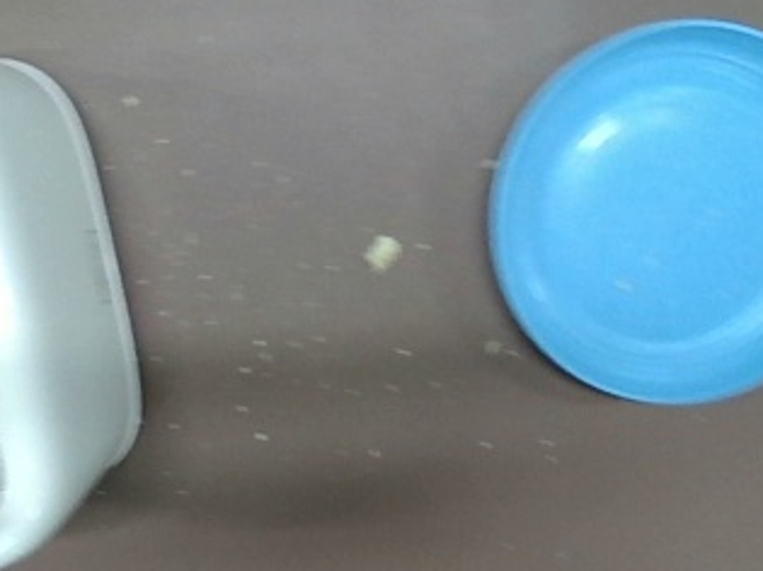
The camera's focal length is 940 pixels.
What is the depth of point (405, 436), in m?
0.532
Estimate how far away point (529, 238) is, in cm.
49.6
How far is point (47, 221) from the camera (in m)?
0.408
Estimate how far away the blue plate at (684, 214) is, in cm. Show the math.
Actual span ≈ 20.0 cm
Edge pixels: (684, 20), (684, 402)
Span in the image = 402 − 20 = 382 px
Distance from the camera = focal length × actual span ÷ span in the image = 940 × 20.0 ÷ 382 = 49.2 cm
